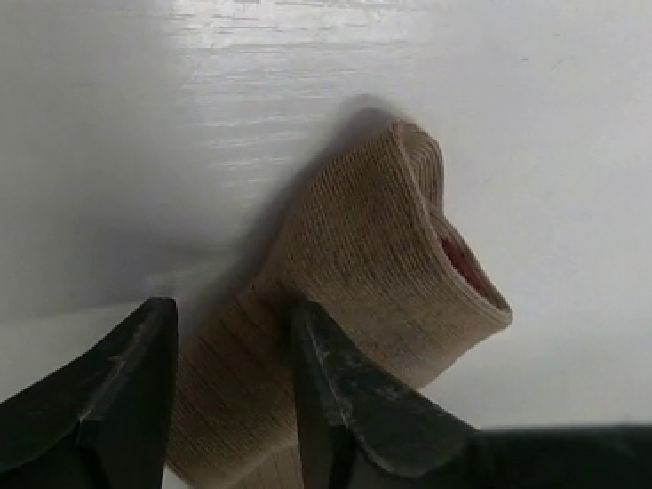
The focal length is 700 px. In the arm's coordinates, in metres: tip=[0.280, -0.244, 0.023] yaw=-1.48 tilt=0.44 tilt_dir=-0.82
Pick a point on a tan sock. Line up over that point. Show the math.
Tan sock: pixel (366, 248)
Where the gripper would land: (225, 298)
Error right in the picture ≈ 0.026 m
Error up in the picture ≈ 0.017 m
Picture right, in the arm's axes = (cos(yaw), sin(yaw)) = (cos(-1.48), sin(-1.48)) = (0.091, -0.996)
Picture up, in the arm's axes = (-sin(yaw), cos(yaw)) = (0.996, 0.091)
Move = error right × picture right + error up × picture up = 0.026 × (0.091, -0.996) + 0.017 × (0.996, 0.091) = (0.019, -0.024) m
Target = tip + move = (0.280, -0.244) + (0.019, -0.024) = (0.299, -0.268) m
Length of the move = √(0.019² + (-0.024)²) = 0.031 m
Lined up before the move (within 0.02 m)? 0.031 ≥ 0.02, so no
